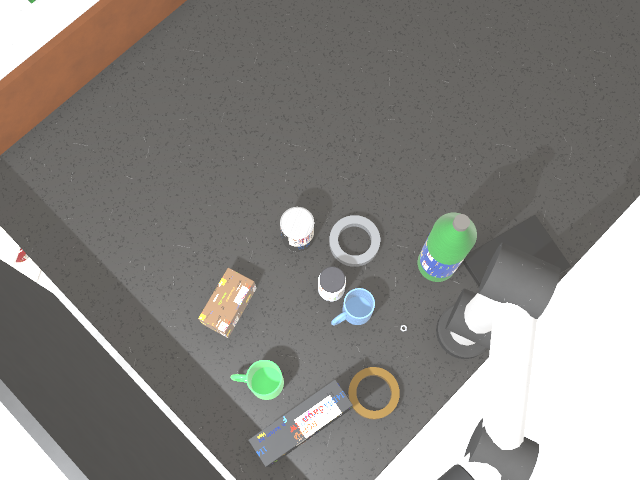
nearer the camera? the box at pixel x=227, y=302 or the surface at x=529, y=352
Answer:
surface at x=529, y=352
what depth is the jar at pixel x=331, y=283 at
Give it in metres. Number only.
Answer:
1.63
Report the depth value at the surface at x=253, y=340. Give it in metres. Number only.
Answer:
1.69
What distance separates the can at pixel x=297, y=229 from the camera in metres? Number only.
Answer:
1.65
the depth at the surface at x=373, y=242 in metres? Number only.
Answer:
1.73
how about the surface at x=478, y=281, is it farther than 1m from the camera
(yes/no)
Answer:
yes
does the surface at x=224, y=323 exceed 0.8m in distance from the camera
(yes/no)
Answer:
yes
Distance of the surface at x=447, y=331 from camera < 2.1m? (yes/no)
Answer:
yes
